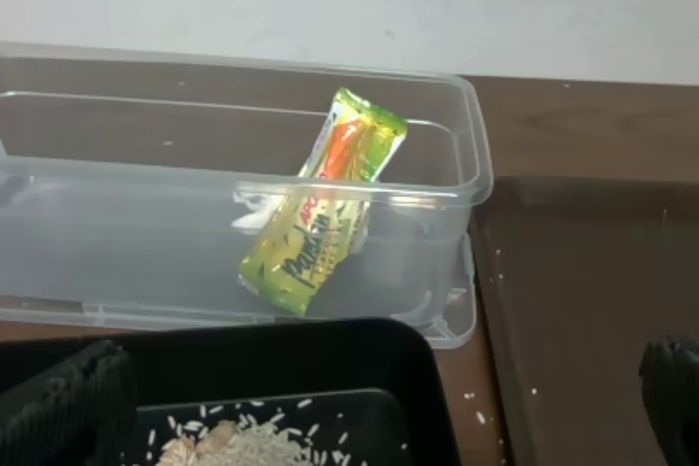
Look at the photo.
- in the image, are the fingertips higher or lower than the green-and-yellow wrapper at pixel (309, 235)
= lower
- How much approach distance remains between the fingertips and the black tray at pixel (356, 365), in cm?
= 13.2
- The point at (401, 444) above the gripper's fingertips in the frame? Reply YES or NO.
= NO
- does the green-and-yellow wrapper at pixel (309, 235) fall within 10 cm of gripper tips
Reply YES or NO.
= NO
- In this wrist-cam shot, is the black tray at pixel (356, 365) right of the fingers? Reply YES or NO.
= NO
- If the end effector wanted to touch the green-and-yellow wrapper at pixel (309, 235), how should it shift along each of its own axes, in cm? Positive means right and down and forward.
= -3.7, 7.7, 16.2
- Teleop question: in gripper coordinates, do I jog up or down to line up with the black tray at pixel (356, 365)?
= down
